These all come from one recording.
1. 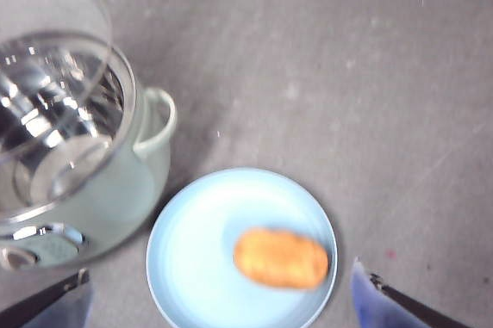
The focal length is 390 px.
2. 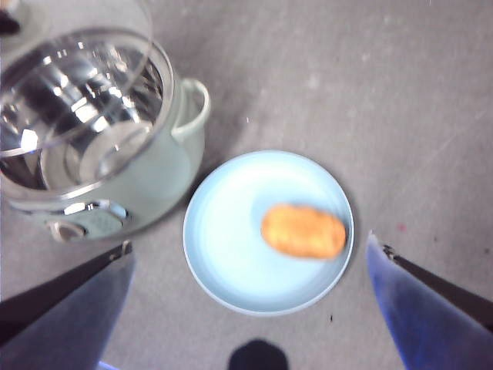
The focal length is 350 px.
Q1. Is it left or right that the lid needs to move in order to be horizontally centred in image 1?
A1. right

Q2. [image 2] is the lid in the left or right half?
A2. left

